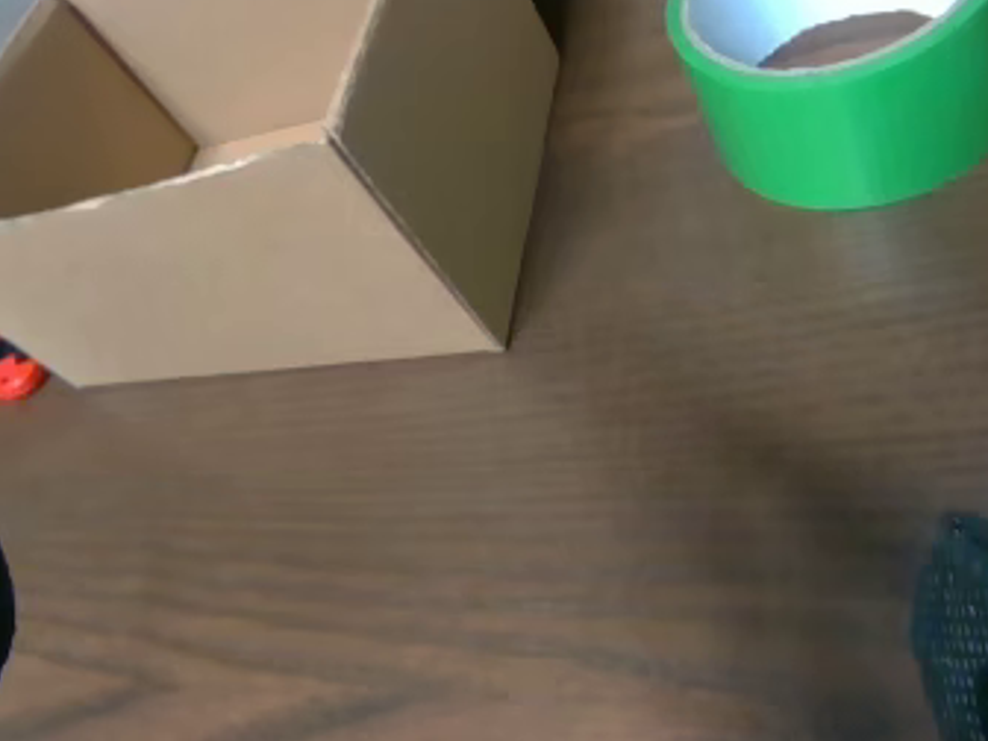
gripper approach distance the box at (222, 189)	6 in
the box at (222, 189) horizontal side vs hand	left
